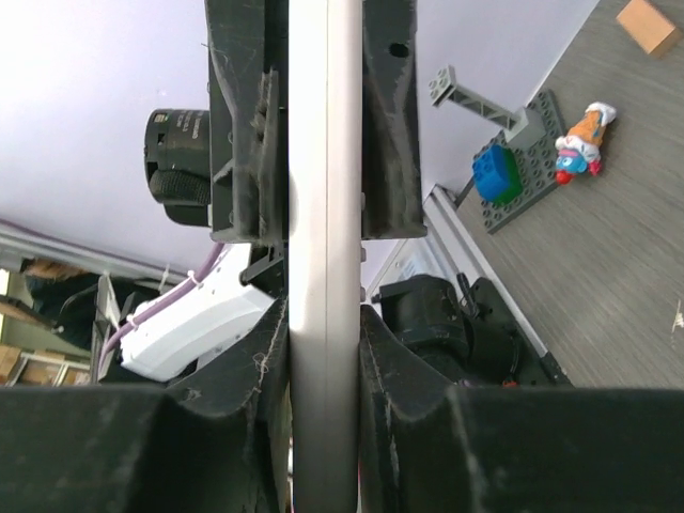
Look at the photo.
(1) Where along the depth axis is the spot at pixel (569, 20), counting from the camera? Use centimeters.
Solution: 57.0
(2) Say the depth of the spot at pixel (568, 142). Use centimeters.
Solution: 43.9
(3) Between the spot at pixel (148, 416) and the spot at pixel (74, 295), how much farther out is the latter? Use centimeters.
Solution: 69.8
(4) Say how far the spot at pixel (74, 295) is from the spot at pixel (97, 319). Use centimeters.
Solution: 7.4
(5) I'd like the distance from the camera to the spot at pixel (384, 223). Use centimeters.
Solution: 11.7
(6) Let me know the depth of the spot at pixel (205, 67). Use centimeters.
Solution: 54.8
